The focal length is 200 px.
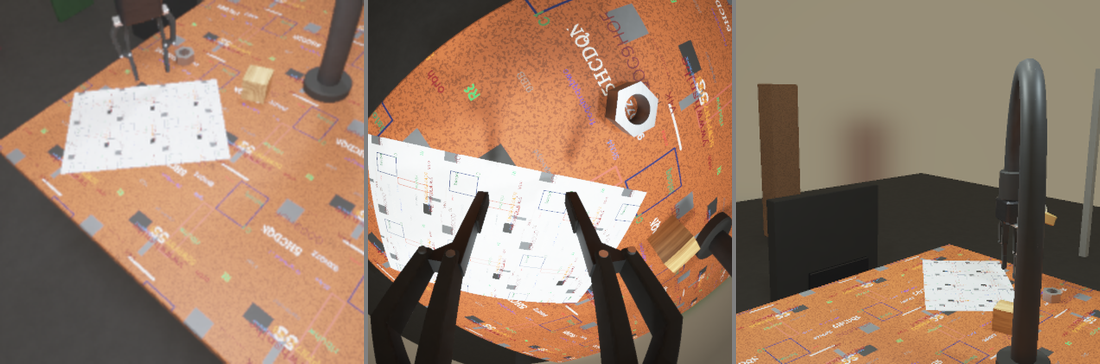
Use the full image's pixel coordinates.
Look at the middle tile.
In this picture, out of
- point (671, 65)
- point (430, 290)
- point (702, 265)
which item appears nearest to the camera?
point (671, 65)

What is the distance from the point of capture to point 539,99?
142mm

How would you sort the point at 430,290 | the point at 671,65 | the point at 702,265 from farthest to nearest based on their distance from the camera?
the point at 702,265 → the point at 430,290 → the point at 671,65

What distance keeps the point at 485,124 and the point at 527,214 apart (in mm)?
92

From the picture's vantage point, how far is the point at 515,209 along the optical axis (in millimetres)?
183

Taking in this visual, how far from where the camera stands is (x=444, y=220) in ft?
0.590

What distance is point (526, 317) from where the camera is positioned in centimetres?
28.9

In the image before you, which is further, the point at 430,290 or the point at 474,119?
the point at 430,290

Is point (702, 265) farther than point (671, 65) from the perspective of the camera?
Yes

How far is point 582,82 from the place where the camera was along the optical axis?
14.0 centimetres

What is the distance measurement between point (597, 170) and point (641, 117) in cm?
6.1

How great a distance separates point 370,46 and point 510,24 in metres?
1.313

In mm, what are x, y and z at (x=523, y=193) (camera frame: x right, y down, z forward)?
(-23, 10, 176)

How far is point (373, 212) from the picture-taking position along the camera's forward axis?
6.54 inches

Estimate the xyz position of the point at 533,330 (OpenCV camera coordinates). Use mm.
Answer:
(-23, 306, 323)

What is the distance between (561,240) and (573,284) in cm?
9.3

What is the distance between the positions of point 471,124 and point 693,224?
31.9cm

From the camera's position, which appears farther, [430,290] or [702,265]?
[702,265]

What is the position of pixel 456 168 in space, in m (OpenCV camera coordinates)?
(-0.081, -0.011, 0.157)

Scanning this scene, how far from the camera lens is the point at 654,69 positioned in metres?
0.140

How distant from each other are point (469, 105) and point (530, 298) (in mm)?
264

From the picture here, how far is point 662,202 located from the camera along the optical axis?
0.680 ft

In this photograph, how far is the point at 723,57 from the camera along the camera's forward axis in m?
0.138
